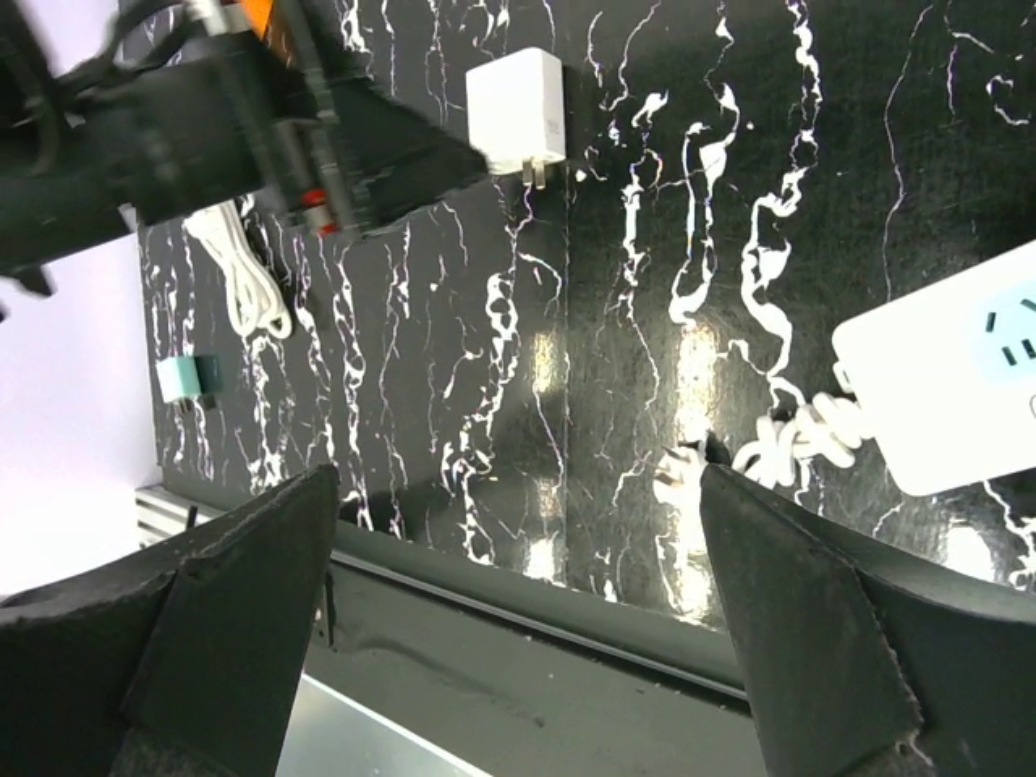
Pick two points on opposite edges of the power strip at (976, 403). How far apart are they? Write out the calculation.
Real size ≈ 7.8 cm
Edges: (927, 287), (1006, 473)
Apparent size = sqrt((1006 - 927)^2 + (473 - 287)^2) = 202 px
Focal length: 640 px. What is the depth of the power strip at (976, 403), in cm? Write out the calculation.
Distance = focal length * real size / apparent size = 640 * 7.8 / 202 = 24.7 cm
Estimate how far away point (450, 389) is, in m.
0.453
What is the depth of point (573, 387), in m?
0.391
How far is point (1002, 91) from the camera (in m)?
0.252
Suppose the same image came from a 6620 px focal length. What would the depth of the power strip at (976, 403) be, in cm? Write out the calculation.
Distance = focal length * real size / apparent size = 6620 * 7.8 / 202 = 255.6 cm
